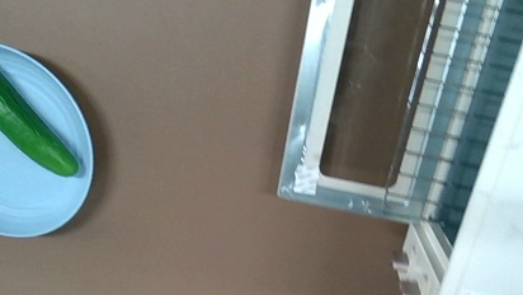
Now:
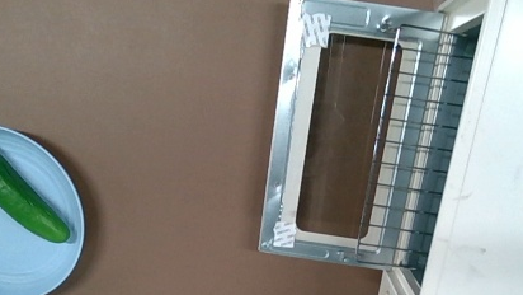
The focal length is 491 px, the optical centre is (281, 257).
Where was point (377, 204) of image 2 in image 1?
[409, 150]
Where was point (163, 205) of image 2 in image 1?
[177, 141]
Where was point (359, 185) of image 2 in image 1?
[392, 128]
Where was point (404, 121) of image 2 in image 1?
[448, 57]
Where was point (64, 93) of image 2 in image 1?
[72, 10]
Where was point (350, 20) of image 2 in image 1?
out of view
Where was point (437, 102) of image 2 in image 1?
[487, 37]
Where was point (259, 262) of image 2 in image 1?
[278, 208]
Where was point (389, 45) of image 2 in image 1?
out of view
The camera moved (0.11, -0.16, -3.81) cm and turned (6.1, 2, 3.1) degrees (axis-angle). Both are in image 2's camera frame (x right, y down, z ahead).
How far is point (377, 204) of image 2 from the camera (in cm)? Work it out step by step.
Same point in image 1: (409, 150)
Lens distortion: small
Without the rotation = (409, 150) rotated by (-6.1, -2, -3.1) degrees = (384, 198)
Disparity in x = 384 - 377 = 7 px, too small to triangulate
Estimated depth ≈ 57.7 cm
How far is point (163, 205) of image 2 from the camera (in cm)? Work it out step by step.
Same point in image 1: (177, 141)
Lens distortion: small
Without the rotation = (177, 141) rotated by (-6.1, -2, -3.1) degrees = (156, 200)
Disparity in x = 156 - 163 = -7 px, too small to triangulate
Estimated depth ≈ 61.9 cm
